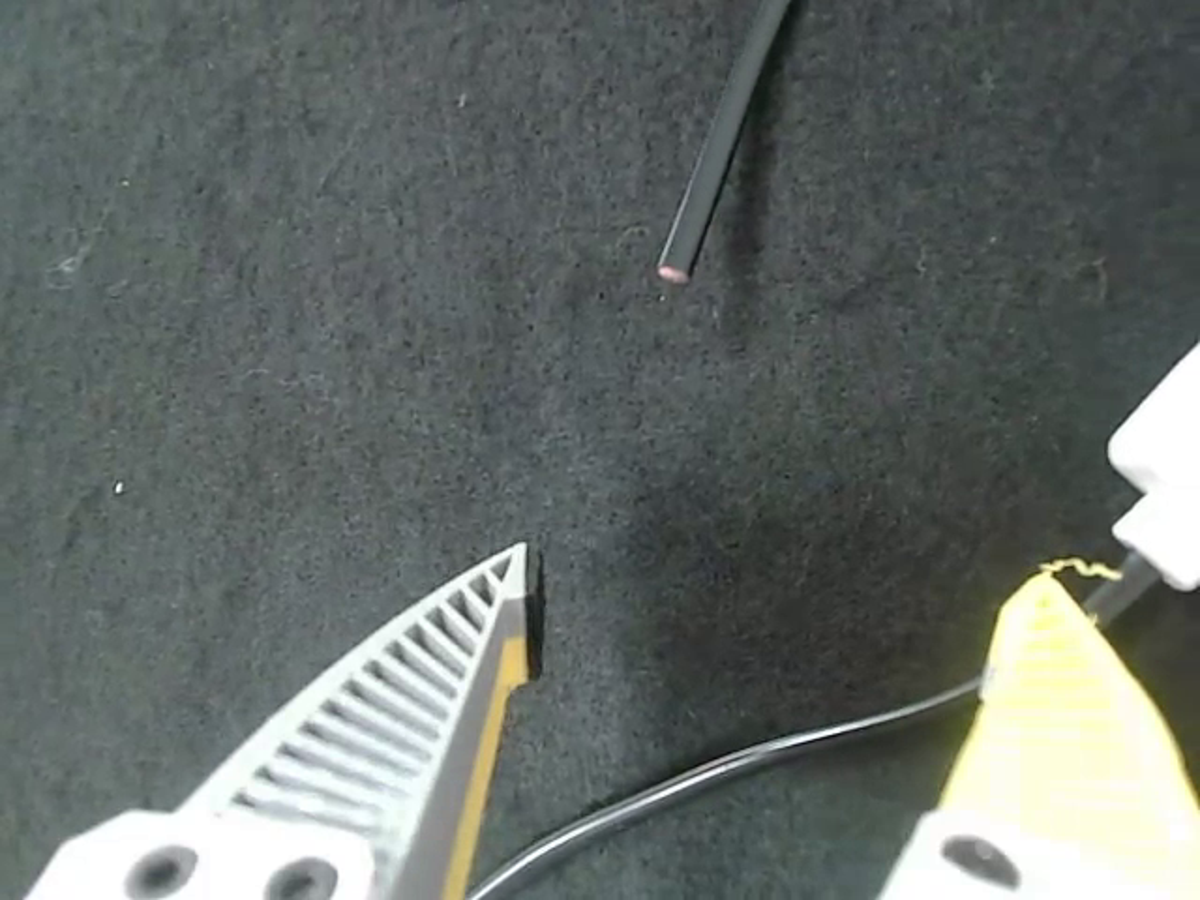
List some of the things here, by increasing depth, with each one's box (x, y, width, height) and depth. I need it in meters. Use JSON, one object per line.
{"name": "white plastic connector", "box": [1108, 345, 92, 246], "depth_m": 0.112}
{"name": "black cable", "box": [467, 553, 692, 347], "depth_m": 0.122}
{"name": "black cable", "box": [658, 0, 135, 285], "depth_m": 0.145}

